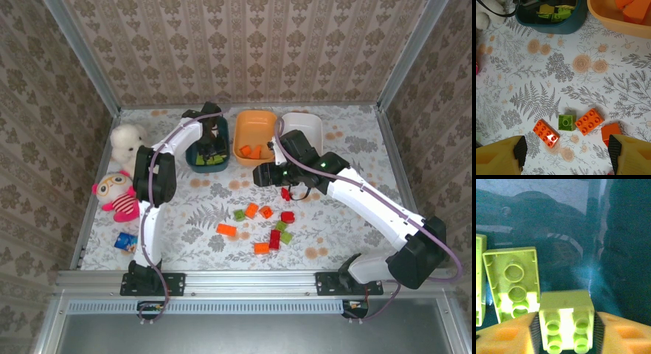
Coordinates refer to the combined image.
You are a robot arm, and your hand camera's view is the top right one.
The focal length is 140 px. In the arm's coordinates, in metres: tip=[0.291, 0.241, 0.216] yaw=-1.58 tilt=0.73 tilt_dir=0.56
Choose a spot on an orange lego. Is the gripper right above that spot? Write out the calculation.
Orange lego: pixel (590, 121)
Going straight down, the gripper lands at: (612, 120)
Offset right in the image ≈ -0.038 m
Offset up in the image ≈ -0.001 m
Image right, in the arm's axes = (cos(yaw), sin(yaw)) = (cos(-1.58), sin(-1.58)) = (-0.009, -1.000)
Image up, in the arm's axes = (-sin(yaw), cos(yaw)) = (1.000, -0.009)
Move = offset right × image right + offset up × image up = -0.038 × (-0.009, -1.000) + (-0.001) × (1.000, -0.009) = (-0.001, 0.038) m
Target = tip + move = (0.291, 0.241) + (-0.001, 0.038) = (0.290, 0.279) m
Distance to move = √((-0.001)² + 0.038²) = 0.038 m
Lined up (within 0.02 m)? 0.038 ≥ 0.02, so no
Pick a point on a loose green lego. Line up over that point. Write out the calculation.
Loose green lego: pixel (567, 122)
Going straight down, the gripper lands at: (612, 120)
Offset right in the image ≈ -0.088 m
Offset up in the image ≈ -0.004 m
Image right, in the arm's axes = (cos(yaw), sin(yaw)) = (cos(-1.58), sin(-1.58)) = (-0.009, -1.000)
Image up, in the arm's axes = (-sin(yaw), cos(yaw)) = (1.000, -0.009)
Move = offset right × image right + offset up × image up = -0.088 × (-0.009, -1.000) + (-0.004) × (1.000, -0.009) = (-0.003, 0.088) m
Target = tip + move = (0.291, 0.241) + (-0.003, 0.088) = (0.288, 0.329) m
Distance to move = √((-0.003)² + 0.088²) = 0.088 m
Lined up already (within 0.02 m)? 0.088 ≥ 0.02, so no
